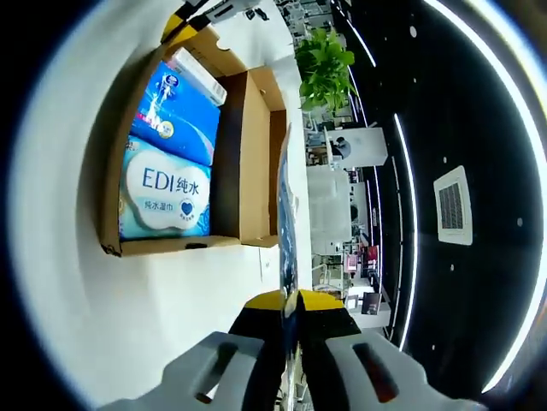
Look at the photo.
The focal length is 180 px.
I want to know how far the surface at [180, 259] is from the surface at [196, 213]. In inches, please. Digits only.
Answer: 3.7
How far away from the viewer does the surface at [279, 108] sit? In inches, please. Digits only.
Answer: 15.2
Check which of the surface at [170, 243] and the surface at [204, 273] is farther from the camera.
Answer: surface at [204, 273]
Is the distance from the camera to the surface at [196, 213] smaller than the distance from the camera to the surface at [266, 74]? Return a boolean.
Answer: true
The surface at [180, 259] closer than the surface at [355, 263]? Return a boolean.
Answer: true
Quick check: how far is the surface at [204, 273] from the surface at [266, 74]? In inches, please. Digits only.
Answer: 14.7
